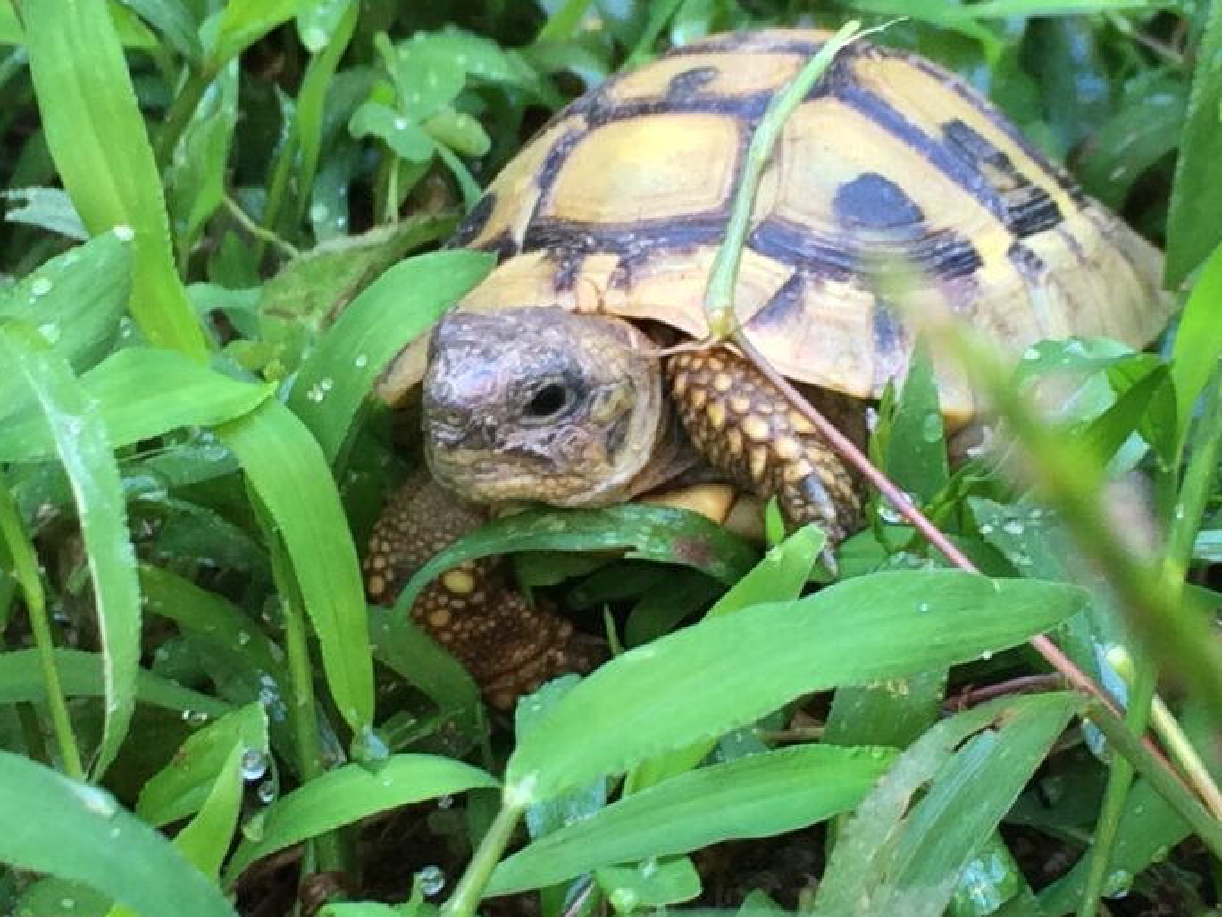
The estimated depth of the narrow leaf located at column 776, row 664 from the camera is 28.8 centimetres.
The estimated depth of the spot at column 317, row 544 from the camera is 33.4 centimetres.
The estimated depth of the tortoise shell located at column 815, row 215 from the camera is 43.0 centimetres.
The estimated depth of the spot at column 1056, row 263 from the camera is 45.0 centimetres.
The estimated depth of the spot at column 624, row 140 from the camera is 43.9 centimetres.
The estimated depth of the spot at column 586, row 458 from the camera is 40.8 centimetres.
